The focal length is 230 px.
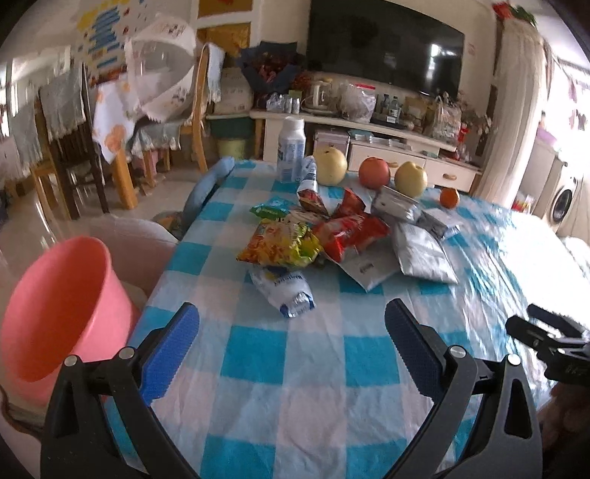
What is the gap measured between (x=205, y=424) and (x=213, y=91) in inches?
59.01

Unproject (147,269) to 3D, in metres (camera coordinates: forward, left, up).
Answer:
(0.313, 0.234, -0.049)

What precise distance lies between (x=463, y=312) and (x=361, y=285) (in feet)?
0.497

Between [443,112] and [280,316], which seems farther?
[443,112]

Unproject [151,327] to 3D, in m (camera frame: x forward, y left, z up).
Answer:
(0.192, 0.146, -0.090)

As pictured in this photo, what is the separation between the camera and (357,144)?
4.391 ft

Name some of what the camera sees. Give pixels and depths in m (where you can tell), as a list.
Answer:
- blue-checked table [314,370]: 0.183 m
- red snack bag [352,230]: 0.276 m
- red apple [374,172]: 0.458 m
- crumpled white-blue wrapper [284,290]: 0.225 m
- pink bin [53,313]
- covered dining table [117,116]: 0.796 m

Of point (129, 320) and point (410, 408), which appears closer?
point (410, 408)

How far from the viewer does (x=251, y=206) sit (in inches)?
15.12

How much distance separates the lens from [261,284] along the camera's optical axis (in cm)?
23.7

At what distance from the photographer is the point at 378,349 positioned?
7.92 inches

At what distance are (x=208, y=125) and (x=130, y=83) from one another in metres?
0.671

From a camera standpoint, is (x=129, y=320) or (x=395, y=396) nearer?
(x=395, y=396)

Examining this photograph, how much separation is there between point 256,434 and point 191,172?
1.703 meters

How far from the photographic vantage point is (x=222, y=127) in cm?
136.6

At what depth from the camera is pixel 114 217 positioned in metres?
0.301

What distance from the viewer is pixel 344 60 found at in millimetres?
1198

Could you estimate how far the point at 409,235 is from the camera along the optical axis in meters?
0.273
